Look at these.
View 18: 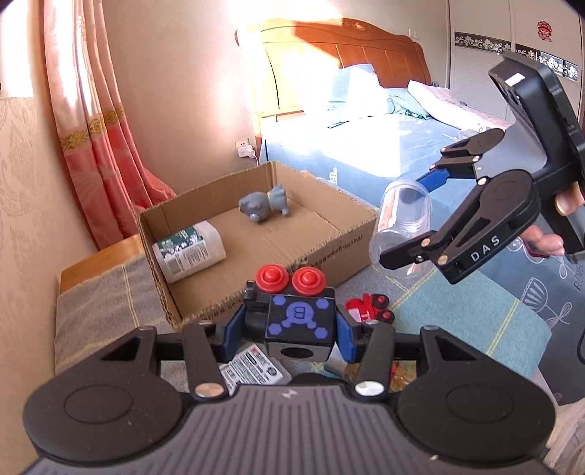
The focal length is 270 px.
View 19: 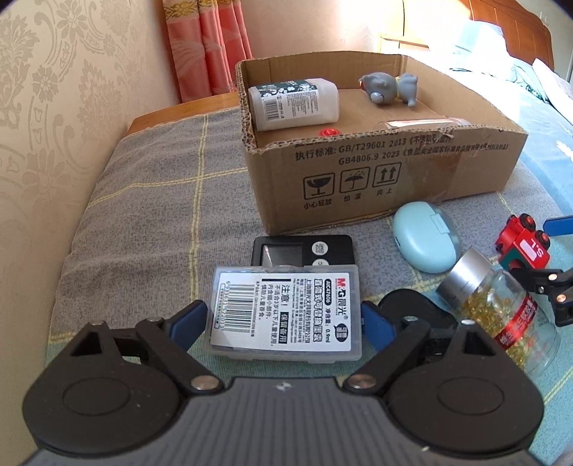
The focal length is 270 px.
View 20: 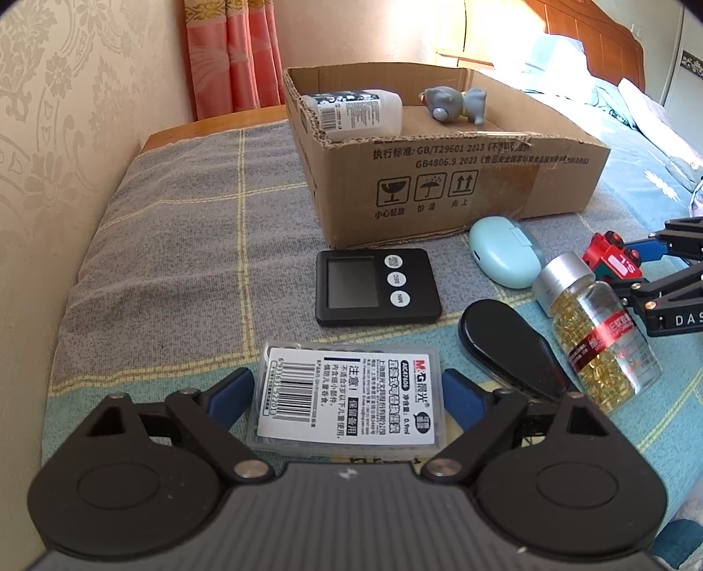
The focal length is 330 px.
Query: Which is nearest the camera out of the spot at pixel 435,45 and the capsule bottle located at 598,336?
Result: capsule bottle located at 598,336
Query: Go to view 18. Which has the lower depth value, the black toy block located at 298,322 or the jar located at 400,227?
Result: black toy block
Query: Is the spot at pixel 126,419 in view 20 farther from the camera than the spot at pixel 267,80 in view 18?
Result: No.
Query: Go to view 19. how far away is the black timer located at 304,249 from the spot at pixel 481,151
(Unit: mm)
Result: 164
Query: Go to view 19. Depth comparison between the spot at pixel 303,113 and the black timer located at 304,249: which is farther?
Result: spot at pixel 303,113
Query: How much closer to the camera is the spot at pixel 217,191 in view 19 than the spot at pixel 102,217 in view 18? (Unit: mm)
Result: 506
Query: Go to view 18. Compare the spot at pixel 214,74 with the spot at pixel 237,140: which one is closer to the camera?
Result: spot at pixel 214,74
